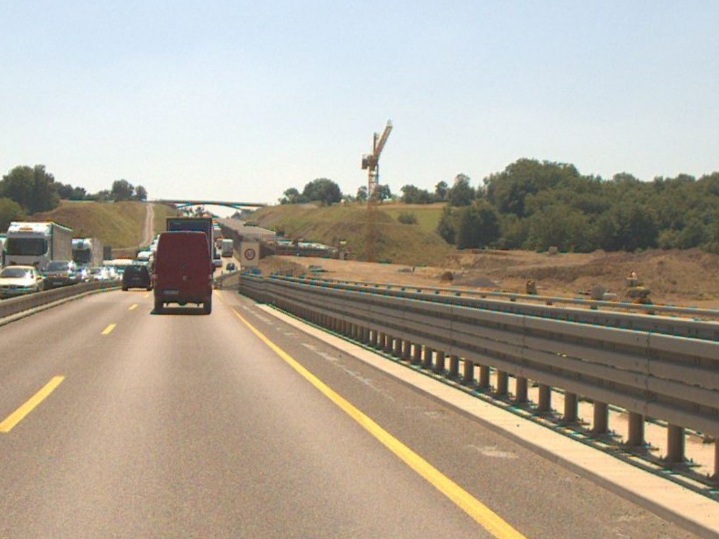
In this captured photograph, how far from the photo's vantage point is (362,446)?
1270 cm

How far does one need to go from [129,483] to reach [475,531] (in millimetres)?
2816

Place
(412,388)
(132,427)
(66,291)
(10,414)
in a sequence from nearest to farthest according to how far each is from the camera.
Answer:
(132,427) < (10,414) < (412,388) < (66,291)

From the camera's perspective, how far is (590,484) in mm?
10851

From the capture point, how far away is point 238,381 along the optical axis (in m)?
19.7

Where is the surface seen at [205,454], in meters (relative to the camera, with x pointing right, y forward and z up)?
(-1.31, 11.97, -1.50)

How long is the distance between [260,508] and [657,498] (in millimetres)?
2703

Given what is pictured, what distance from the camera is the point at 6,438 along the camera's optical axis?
12526mm

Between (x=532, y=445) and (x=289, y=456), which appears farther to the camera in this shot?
(x=532, y=445)

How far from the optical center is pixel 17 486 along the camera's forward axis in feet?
32.3

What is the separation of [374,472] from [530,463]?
1.45m

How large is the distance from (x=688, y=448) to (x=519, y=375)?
415cm

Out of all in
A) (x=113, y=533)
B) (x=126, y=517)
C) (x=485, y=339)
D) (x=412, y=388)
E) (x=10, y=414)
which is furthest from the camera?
(x=412, y=388)

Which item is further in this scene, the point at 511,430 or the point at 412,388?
the point at 412,388

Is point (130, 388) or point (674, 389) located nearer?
point (674, 389)

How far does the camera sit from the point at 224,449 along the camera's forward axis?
12303 mm

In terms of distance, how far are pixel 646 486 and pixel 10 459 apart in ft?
16.1

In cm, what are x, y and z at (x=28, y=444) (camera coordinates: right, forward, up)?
(-291, 1225, -147)

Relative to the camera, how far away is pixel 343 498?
31.6 feet

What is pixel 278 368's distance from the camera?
2218cm

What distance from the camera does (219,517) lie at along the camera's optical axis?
8.83 meters

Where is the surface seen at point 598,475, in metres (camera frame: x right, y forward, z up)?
(1.81, 11.05, -1.50)

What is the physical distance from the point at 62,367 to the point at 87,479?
11.7m
